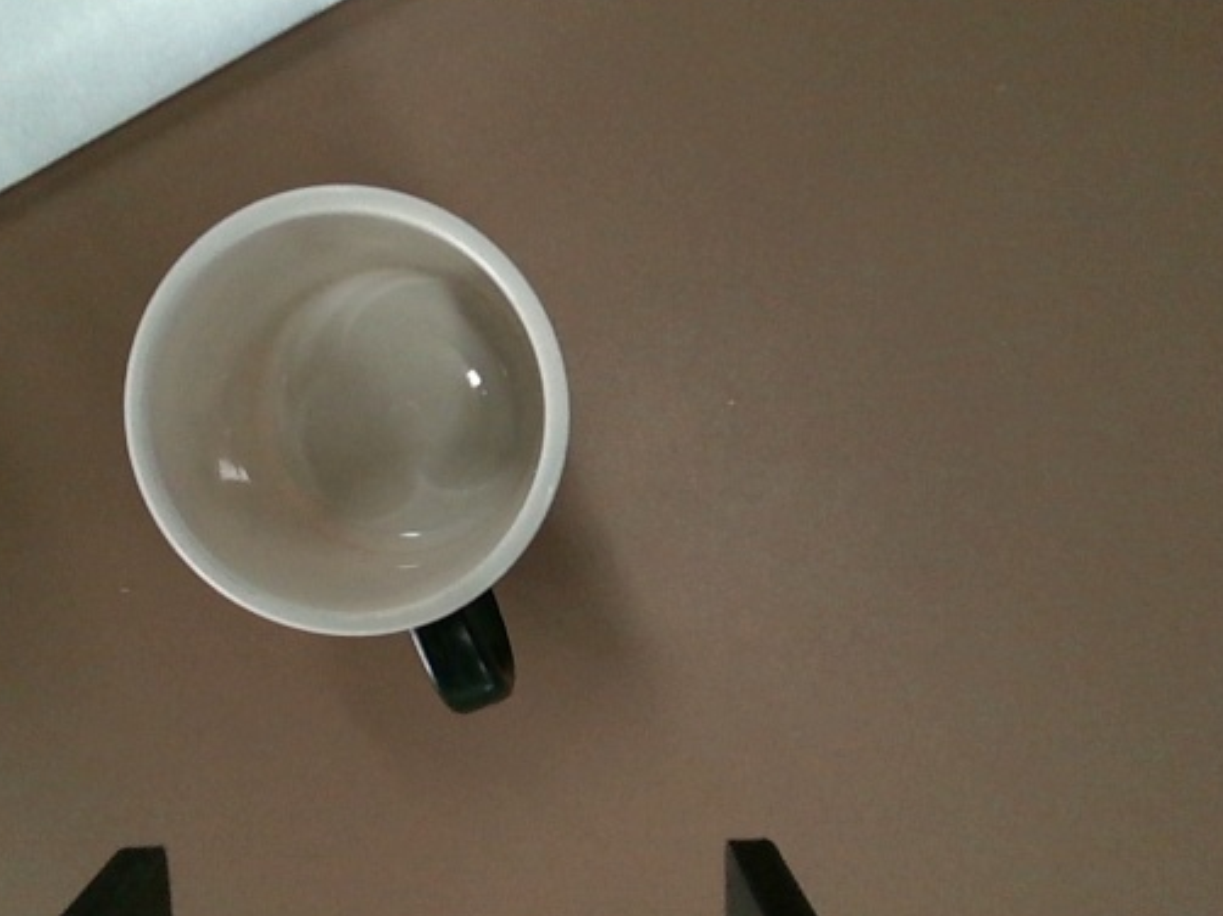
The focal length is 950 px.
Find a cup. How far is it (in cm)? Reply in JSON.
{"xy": [347, 412], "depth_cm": 28.7}
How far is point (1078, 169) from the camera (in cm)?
27.7
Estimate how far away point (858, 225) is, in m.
0.279
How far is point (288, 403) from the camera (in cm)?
28.8
